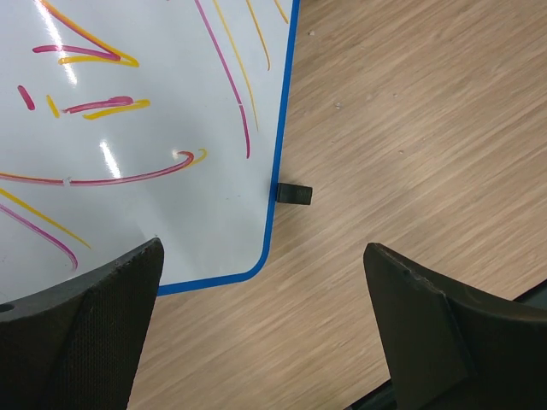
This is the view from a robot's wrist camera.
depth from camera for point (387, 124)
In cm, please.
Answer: 25.3 centimetres.
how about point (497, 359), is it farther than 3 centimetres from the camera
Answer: Yes.
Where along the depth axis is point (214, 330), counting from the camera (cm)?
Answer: 26.4 centimetres.
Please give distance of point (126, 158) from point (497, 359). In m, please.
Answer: 0.160 metres.
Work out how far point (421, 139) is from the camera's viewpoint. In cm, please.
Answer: 25.6 centimetres.
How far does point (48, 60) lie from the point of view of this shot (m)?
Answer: 0.135 metres.
